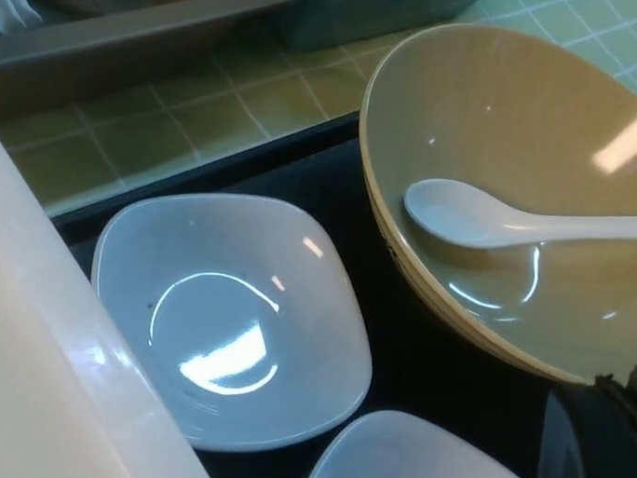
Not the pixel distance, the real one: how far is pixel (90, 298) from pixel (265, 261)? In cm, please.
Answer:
19 cm
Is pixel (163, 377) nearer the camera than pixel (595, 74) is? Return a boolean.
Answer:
true
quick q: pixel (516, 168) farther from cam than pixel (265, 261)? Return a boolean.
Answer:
true
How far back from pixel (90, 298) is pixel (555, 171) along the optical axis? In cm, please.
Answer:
26 cm
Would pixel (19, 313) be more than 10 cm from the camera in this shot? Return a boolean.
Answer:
true
